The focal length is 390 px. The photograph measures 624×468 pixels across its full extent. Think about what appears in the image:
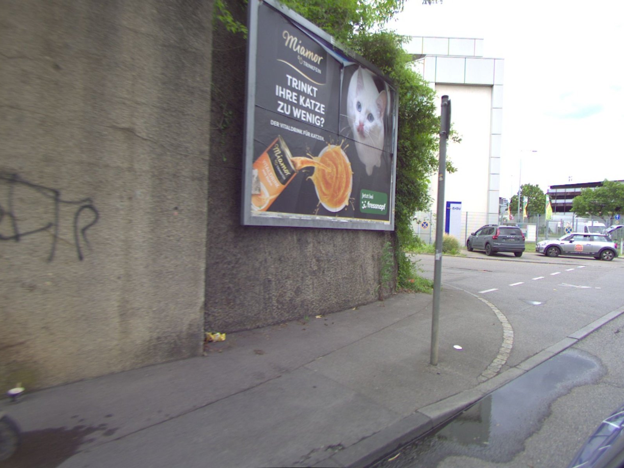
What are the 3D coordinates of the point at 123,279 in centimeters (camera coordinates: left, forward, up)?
(164, 332, -38)

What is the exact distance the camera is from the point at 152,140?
11.2 feet

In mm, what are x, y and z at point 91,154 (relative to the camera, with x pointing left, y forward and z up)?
(1803, 3114, 626)

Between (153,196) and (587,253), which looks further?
(587,253)

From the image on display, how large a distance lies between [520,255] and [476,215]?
8.84m

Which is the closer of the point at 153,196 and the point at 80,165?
the point at 80,165

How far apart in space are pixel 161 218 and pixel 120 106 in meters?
0.98

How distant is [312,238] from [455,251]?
17.2m

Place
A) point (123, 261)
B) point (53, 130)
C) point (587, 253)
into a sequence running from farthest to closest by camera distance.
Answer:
point (587, 253) > point (123, 261) > point (53, 130)

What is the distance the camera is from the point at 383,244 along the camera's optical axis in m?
7.49

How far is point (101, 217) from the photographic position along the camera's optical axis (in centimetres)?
318

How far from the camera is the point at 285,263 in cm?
537

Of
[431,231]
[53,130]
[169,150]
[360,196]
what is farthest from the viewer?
[431,231]

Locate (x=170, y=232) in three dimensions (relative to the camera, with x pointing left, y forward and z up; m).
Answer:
(1.32, 3.59, 0.02)

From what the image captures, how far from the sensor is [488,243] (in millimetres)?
21471

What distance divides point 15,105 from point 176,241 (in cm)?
158

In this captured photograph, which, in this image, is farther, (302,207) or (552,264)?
(552,264)

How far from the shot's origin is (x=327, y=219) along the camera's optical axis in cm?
590

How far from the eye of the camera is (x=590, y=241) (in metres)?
21.4

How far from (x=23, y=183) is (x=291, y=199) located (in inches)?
123

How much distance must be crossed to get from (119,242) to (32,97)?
1.23m

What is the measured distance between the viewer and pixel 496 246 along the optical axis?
20.3 metres

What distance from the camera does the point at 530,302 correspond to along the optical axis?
8072mm
